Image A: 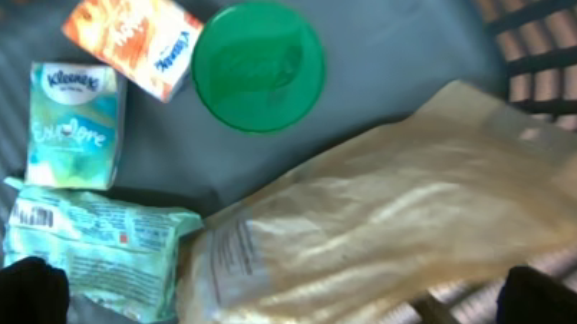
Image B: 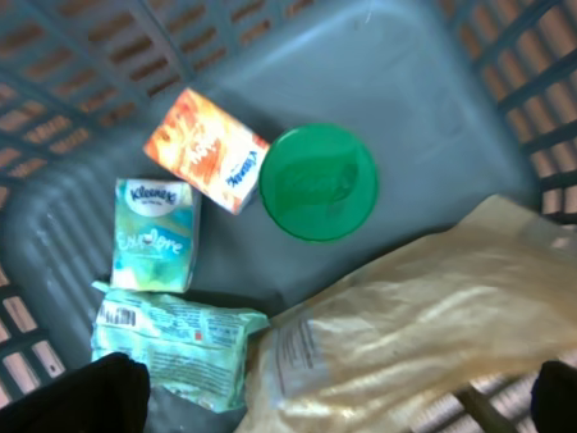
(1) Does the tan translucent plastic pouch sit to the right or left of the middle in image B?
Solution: right
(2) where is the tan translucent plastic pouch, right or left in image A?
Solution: right
